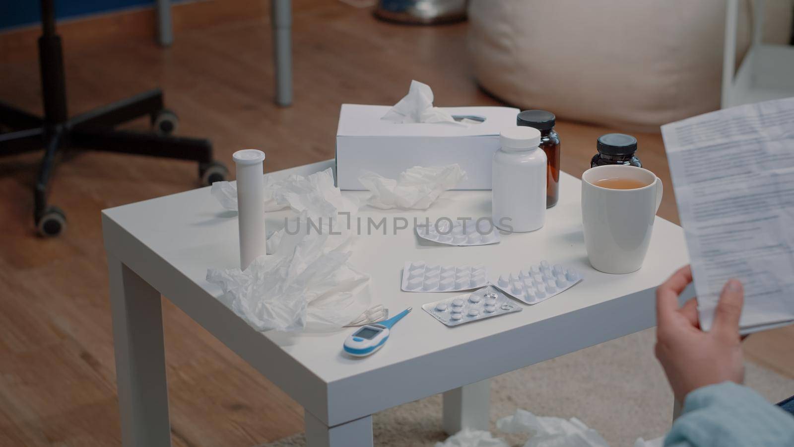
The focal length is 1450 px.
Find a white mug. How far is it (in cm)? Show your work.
Location: (619, 218)
Endpoints: (613, 273), (623, 165)
Span in pixels = sqrt((623 - 613)**2 + (273 - 165)**2) = 108 px
True span ~ 10.7 cm
Distance from the camera = focal length * true span / span in pixels = 1450 * 10.7 / 108 = 143.7 cm
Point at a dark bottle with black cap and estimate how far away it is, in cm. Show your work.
Location: (547, 147)
Endpoints: (537, 110), (556, 203)
Span in pixels = sqrt((556 - 537)**2 + (203 - 110)**2) = 95 px
True span ~ 10.5 cm
Distance from the camera = focal length * true span / span in pixels = 1450 * 10.5 / 95 = 160.3 cm
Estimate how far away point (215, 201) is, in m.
1.64
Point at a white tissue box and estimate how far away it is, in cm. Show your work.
Location: (418, 144)
Endpoints: (337, 147), (514, 125)
Span in pixels = sqrt((514 - 337)**2 + (147 - 125)**2) = 178 px
True span ~ 20.4 cm
Distance from the camera = focal length * true span / span in pixels = 1450 * 20.4 / 178 = 166.2 cm
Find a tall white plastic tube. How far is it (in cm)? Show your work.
Location: (251, 204)
Endpoints: (246, 268), (249, 149)
Span in pixels = sqrt((249 - 246)**2 + (268 - 149)**2) = 119 px
True span ~ 11.8 cm
Distance from the camera = focal length * true span / span in pixels = 1450 * 11.8 / 119 = 143.8 cm
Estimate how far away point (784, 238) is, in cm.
122.0
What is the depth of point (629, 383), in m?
2.01
